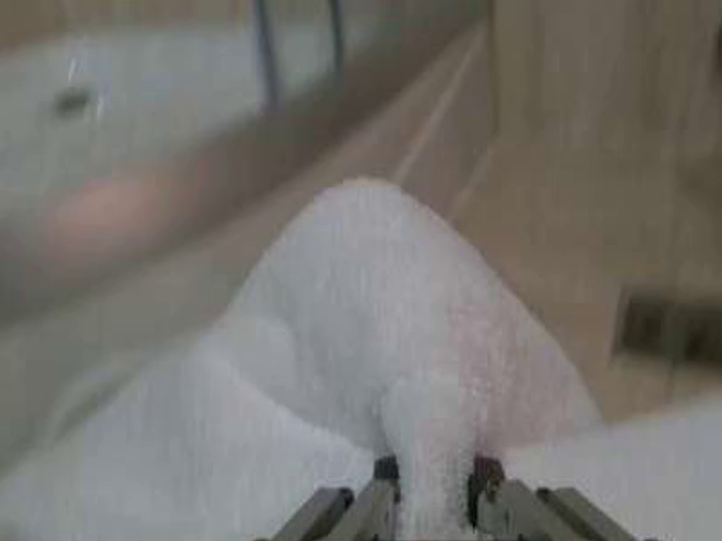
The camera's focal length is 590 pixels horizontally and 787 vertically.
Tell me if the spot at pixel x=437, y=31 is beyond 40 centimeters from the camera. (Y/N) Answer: Y
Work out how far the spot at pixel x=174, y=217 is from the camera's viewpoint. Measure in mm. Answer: 485 millimeters
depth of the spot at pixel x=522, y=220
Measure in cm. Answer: 69.3 centimeters
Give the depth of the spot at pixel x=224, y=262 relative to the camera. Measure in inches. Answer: 19.9 inches
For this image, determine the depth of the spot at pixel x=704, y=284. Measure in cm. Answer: 56.1 centimeters
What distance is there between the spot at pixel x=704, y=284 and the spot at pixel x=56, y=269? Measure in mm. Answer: 578 millimeters
